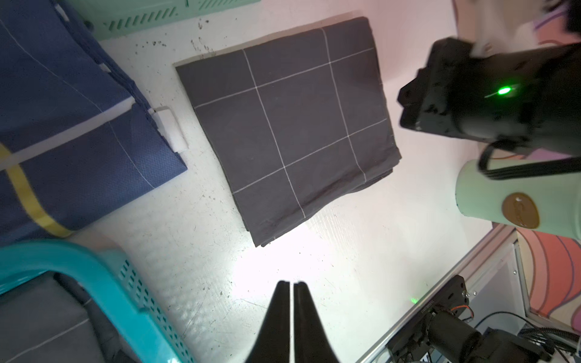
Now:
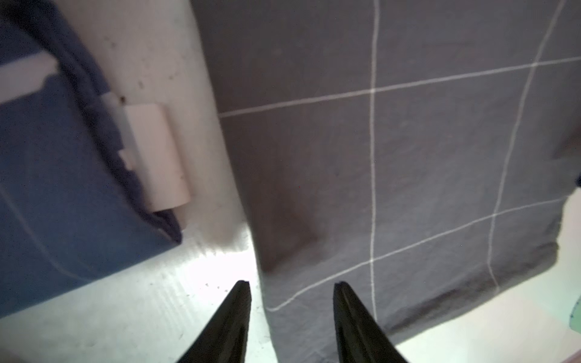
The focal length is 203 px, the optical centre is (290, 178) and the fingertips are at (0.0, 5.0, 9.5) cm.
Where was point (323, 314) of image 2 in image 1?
[266, 197]
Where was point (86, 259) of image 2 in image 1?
[155, 172]
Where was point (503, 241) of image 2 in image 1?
[362, 150]
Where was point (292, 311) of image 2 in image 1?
[247, 194]
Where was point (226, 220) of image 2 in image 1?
[207, 159]
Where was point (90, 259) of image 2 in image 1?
[157, 172]
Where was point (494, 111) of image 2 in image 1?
[320, 86]
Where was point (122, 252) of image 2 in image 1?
[169, 169]
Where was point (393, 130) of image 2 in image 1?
[271, 102]
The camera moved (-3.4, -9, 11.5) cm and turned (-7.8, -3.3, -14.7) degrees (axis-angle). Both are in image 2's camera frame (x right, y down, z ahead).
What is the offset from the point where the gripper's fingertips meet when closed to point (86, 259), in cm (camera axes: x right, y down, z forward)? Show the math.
In image 1: (155, 172)
Lens distortion: small
Corrected for the turn = (155, 172) rotated by (7.8, 3.3, 14.7) degrees = (177, 113)
Shift in y = 113 - 259 = -146 px
Pixels from centre = 113 - 178 = -65 px
Depth = (focal length * move down - pixels from centre * move ahead) / shift = (203 * (-9) - (-65) * 11.5) / (-146) = (-1827 - (-747.5)) / (-146) = -1079.5 / (-146) = 7.4 cm
Right of the camera: about -7.5 cm
Down from the camera: about 2.8 cm
From the fingertips = (right, down, depth) - fingertips = (-7.5, 2.8, 7.4) - (0.0, 5.0, 9.5) = (-7.5, -2.2, -2.1) cm
If I closed now, would that point be between the fingertips? no
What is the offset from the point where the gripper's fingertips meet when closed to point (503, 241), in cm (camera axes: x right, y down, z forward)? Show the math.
In image 1: (362, 150)
Lens distortion: small
Corrected for the turn = (362, 150) rotated by (7.8, 3.3, 14.7) degrees = (386, 142)
Shift in x = 386 - 503 = -117 px
Pixels from centre = 386 - 290 = 96 px
Depth = (focal length * move right - pixels from centre * move ahead) / shift = (203 * (-3.4) - 96 * 11.5) / (-117) = (-690.2 - 1104) / (-117) = -1794.2 / (-117) = 15.3 cm
Right of the camera: about 16.1 cm
Down from the camera: about 4.4 cm
From the fingertips = (right, down, depth) - fingertips = (16.1, 4.4, 15.3) - (0.0, 5.0, 9.5) = (16.1, -0.6, 5.8) cm
If I closed now, would that point be between the fingertips? no
